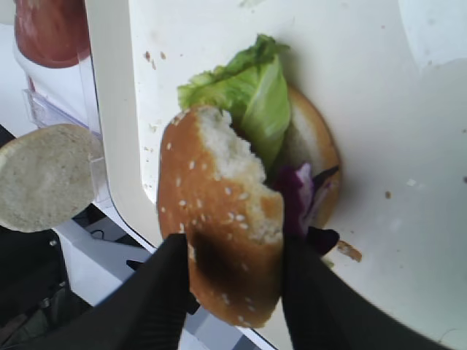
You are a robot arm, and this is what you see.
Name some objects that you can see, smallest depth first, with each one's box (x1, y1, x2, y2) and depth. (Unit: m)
- purple cabbage piece: [273, 163, 339, 255]; 0.127 m
- green lettuce leaf: [178, 35, 290, 171]; 0.149 m
- round beige bread: [273, 86, 341, 228]; 0.149 m
- red sauce container: [15, 0, 90, 69]; 0.209 m
- round beige bread: [0, 124, 101, 232]; 0.276 m
- clear plastic container: [23, 90, 112, 208]; 0.373 m

